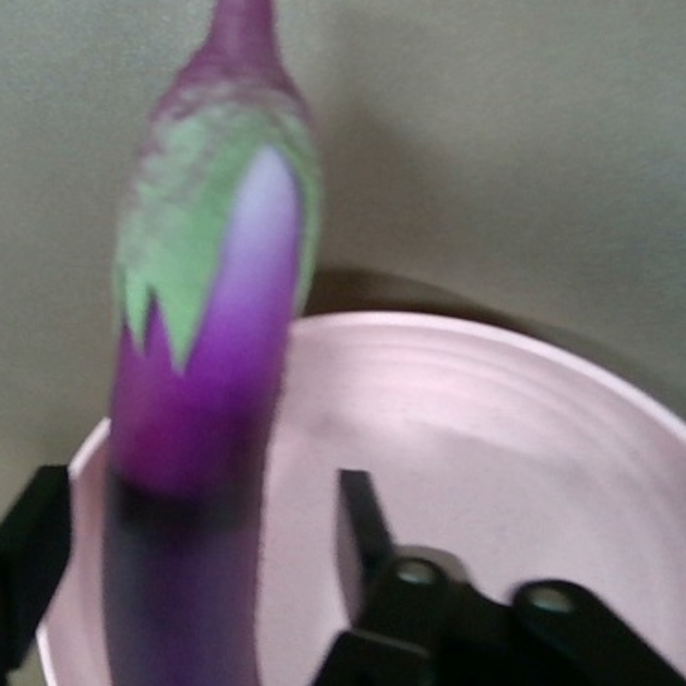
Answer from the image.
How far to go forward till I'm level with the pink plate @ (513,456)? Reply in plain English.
The fingertips would draw level with the pink plate after a forward move of 0.019 m.
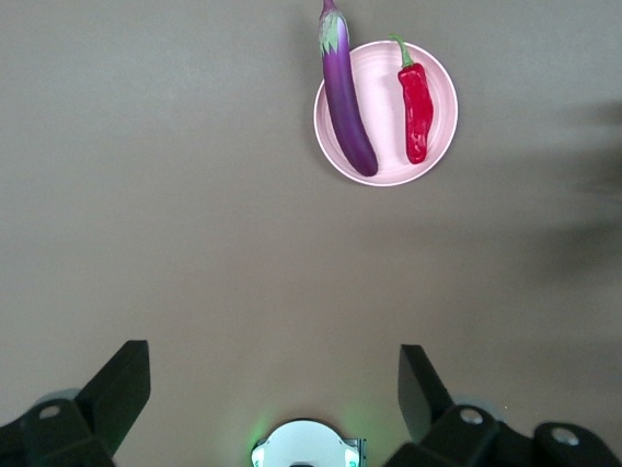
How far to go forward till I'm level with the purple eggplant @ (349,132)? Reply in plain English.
The fingertips would draw level with the purple eggplant after a forward move of 0.422 m.
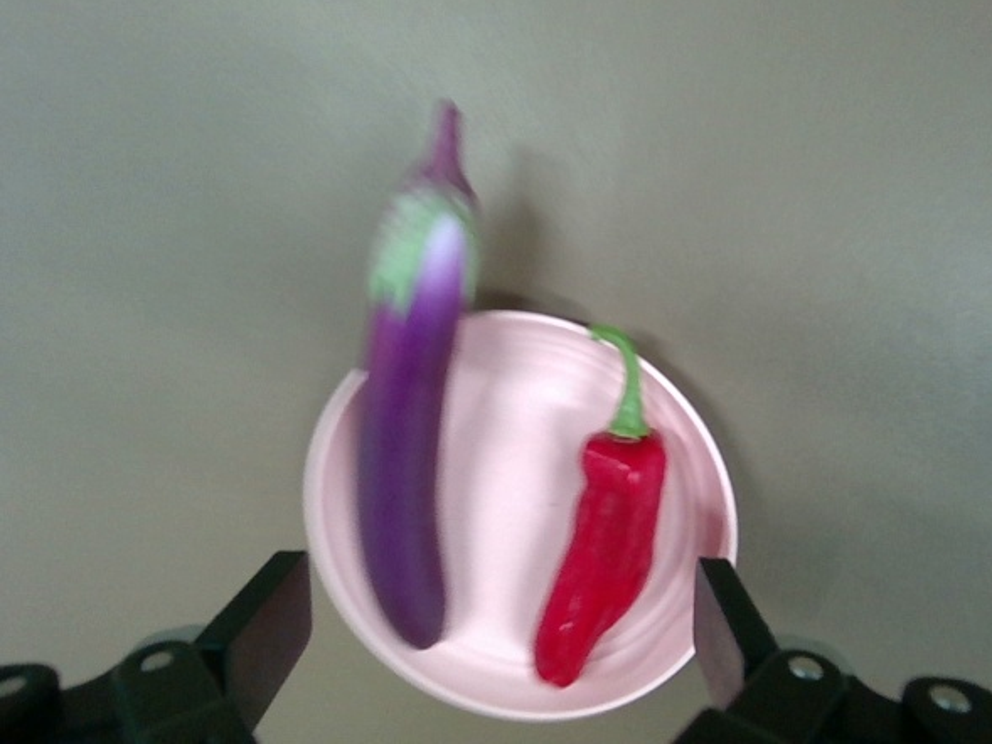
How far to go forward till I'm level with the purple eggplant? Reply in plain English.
The fingertips would draw level with the purple eggplant after a forward move of 0.074 m.
